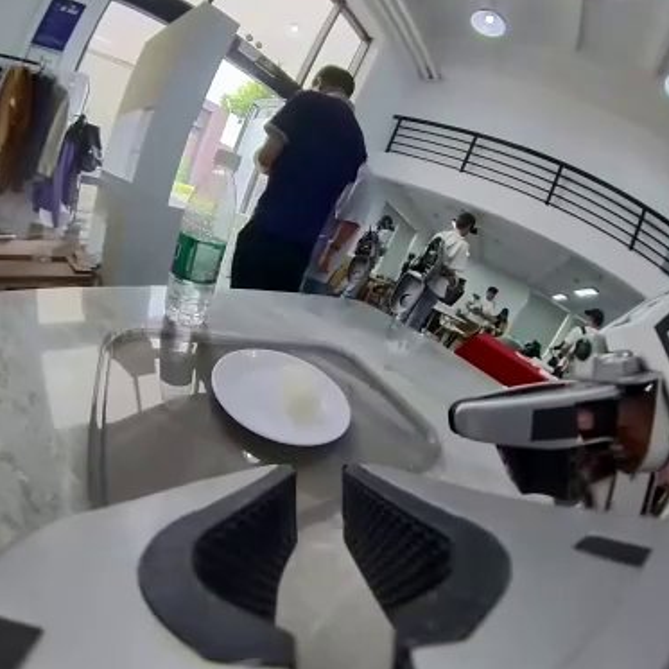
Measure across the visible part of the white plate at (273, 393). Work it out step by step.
Real size ≈ 15.4 cm
Edges: (214, 371), (347, 424)
Apparent size = sqrt((347 - 214)^2 + (424 - 371)^2) = 143 px
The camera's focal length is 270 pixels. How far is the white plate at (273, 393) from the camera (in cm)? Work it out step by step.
Distance = focal length * real size / apparent size = 270 * 15.4 / 143 = 29.1 cm
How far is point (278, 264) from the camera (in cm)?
116.3
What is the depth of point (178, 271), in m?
0.318
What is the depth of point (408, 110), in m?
4.219
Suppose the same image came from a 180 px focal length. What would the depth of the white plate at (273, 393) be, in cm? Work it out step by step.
Distance = focal length * real size / apparent size = 180 * 15.4 / 143 = 19.4 cm
